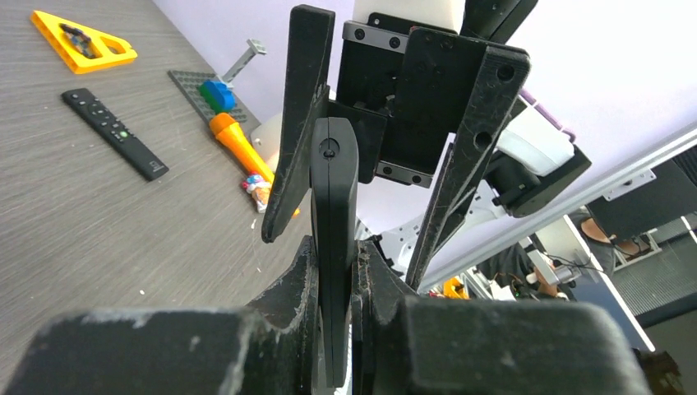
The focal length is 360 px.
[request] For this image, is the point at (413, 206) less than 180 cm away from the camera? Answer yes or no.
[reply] Yes.
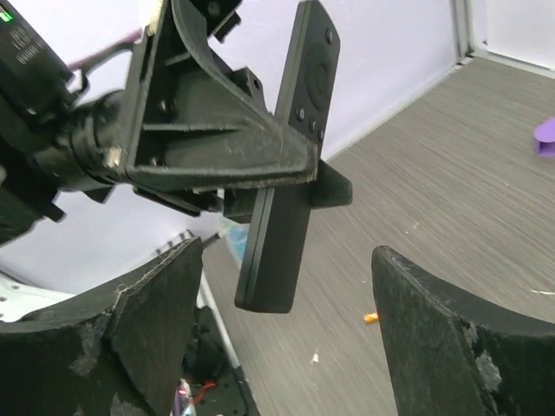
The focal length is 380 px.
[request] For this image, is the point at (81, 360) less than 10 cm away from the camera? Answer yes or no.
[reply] Yes.
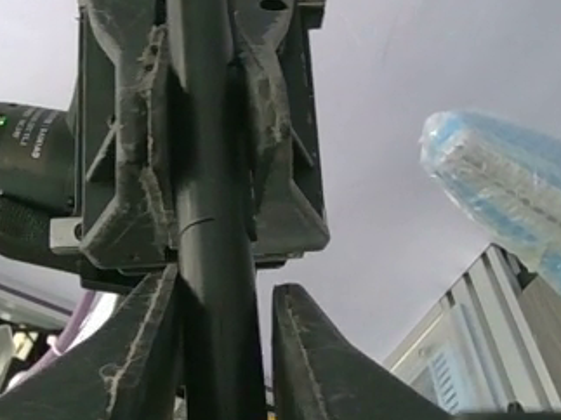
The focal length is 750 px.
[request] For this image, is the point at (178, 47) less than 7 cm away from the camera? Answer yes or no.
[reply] No.
